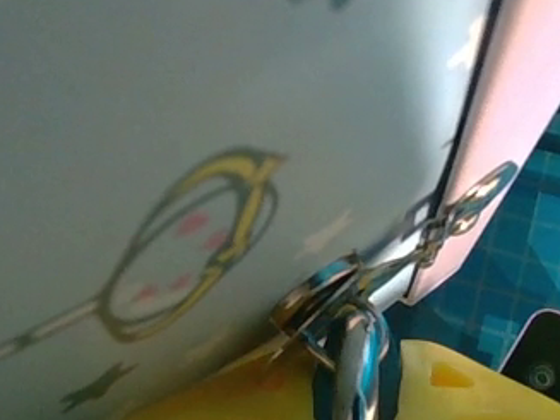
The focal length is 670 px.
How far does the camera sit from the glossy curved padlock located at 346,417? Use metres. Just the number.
0.069
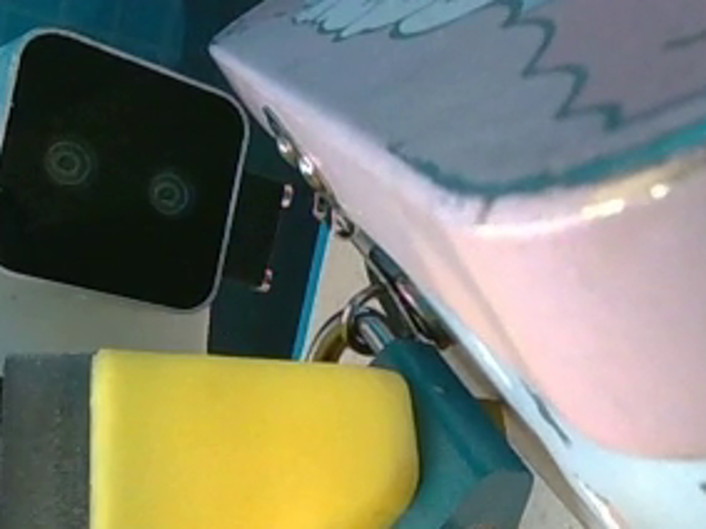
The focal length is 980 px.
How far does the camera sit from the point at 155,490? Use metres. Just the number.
0.103
